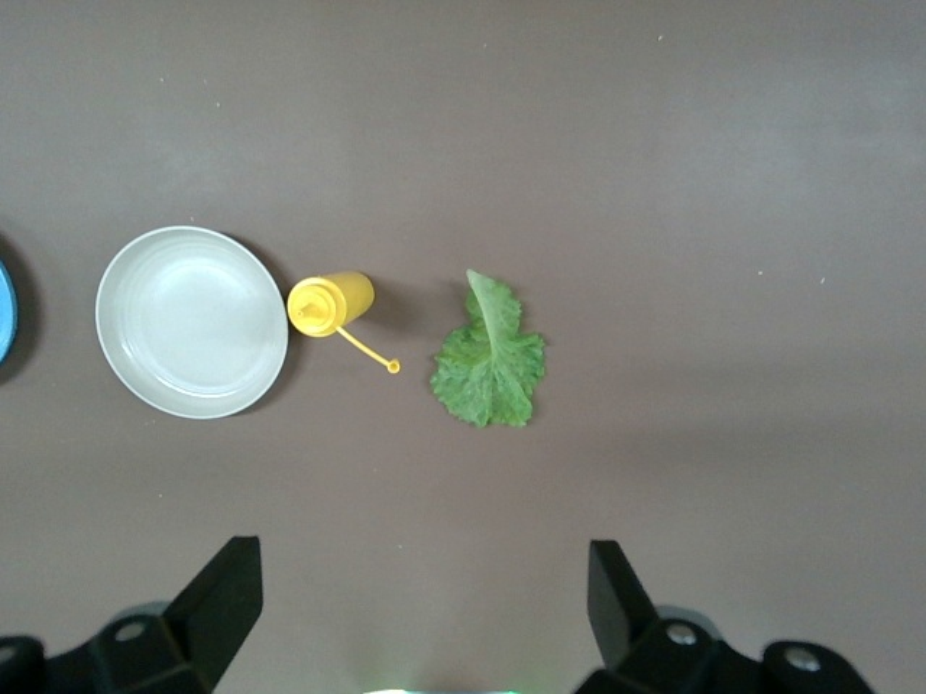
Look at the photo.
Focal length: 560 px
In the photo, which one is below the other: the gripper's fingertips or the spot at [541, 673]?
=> The spot at [541, 673].
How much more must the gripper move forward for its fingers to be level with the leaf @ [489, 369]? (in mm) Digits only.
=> 411
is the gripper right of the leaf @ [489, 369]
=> No.
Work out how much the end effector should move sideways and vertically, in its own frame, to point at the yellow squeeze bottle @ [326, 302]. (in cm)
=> left 9.4, then up 6.4
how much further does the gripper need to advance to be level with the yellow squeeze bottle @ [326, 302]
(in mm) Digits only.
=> 276
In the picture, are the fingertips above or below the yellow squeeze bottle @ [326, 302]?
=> Below.
